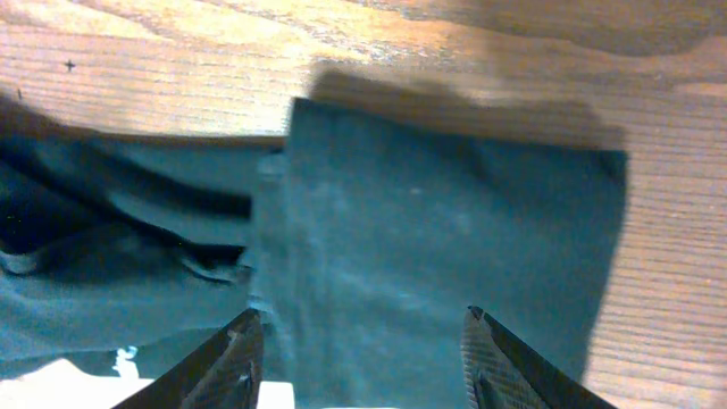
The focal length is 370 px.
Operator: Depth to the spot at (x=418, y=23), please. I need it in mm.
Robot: approximately 170 mm
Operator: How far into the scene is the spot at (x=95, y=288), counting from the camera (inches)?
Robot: approximately 7.5 in
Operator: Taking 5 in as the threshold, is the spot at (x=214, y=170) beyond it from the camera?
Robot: yes
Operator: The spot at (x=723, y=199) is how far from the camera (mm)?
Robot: approximately 173 mm
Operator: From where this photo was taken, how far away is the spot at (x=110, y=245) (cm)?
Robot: approximately 20.0 cm
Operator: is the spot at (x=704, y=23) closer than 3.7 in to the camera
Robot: no
